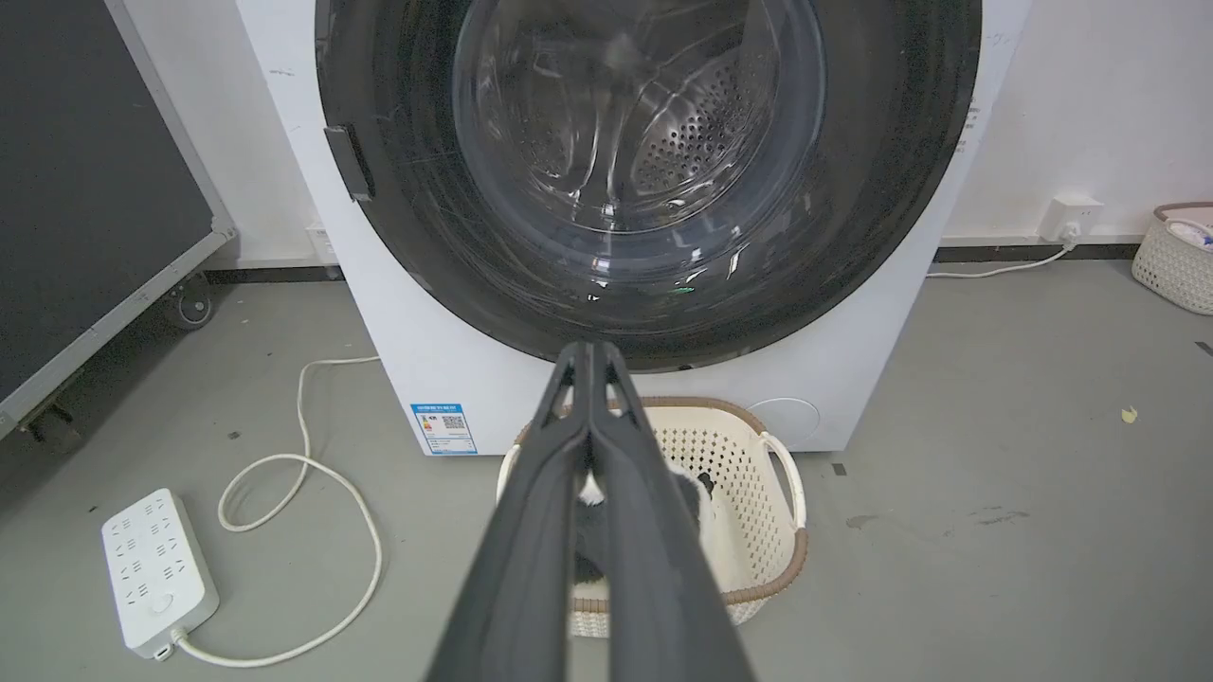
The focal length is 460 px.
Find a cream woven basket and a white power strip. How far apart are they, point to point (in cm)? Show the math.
Cream woven basket: pixel (751, 515), depth ≈ 53.2 cm
White power strip: pixel (155, 568), depth ≈ 56.7 cm
Difference across the image ≈ 75.3 cm
Depth difference = 56.7 - 53.2 = 3.5 cm
Distance = sqrt(difference across the image^2 + depth difference^2) = sqrt(75.3^2 + 3.5^2) = 75.4 cm
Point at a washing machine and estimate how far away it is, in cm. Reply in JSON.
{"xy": [397, 314], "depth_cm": 50.8}
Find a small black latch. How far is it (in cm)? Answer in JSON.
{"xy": [347, 160], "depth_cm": 36.2}
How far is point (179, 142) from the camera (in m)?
0.905
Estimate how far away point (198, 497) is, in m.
0.681
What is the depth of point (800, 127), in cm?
39.4
